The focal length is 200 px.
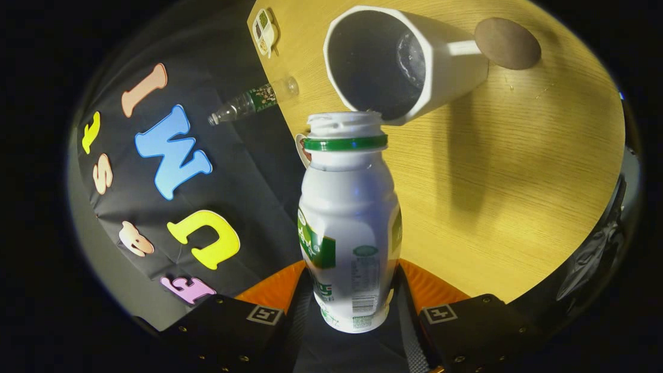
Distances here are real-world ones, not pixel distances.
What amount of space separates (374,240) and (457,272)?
36.0cm

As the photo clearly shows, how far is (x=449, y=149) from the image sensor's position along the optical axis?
0.598 ft

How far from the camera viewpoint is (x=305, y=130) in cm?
54.3

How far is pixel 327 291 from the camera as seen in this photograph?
0.329ft

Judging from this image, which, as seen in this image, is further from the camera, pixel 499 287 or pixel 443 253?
pixel 443 253

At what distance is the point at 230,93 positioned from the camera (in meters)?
0.612

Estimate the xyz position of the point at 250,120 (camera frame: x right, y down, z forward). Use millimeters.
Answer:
(-322, -288, 679)

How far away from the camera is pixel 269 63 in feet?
1.426

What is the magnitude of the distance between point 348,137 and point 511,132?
14.6 cm

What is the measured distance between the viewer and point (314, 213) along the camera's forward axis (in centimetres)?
8.8

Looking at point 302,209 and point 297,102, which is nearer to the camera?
point 302,209

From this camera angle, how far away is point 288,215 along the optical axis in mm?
835

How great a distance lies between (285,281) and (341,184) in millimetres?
80

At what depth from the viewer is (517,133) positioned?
0.100 metres

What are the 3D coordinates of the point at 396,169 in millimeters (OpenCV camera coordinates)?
(102, -31, 294)

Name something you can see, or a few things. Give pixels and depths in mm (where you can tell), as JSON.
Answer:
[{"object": "wooden table", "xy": [506, 201], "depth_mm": 143}, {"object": "round brown coaster", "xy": [507, 43]}, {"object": "white juice bottle", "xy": [349, 225], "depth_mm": 83}, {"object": "clear plastic bottle", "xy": [254, 100]}, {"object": "white cup", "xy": [441, 66]}]

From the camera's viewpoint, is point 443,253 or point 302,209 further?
point 443,253

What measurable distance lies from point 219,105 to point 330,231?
2.579 ft
